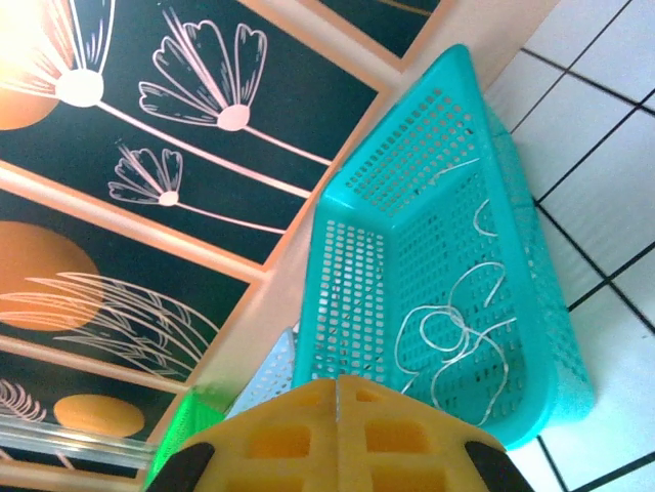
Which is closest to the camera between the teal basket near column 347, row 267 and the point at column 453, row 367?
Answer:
the point at column 453, row 367
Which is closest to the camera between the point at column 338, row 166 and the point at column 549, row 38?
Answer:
the point at column 549, row 38
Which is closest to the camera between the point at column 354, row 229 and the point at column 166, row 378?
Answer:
the point at column 354, row 229
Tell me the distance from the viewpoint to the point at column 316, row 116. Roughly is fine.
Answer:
~19 inches
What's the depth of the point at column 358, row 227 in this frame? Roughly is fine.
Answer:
~21 inches
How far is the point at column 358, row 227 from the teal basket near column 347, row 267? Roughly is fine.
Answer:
~3 inches
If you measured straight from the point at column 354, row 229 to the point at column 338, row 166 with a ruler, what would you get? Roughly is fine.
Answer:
~3 inches
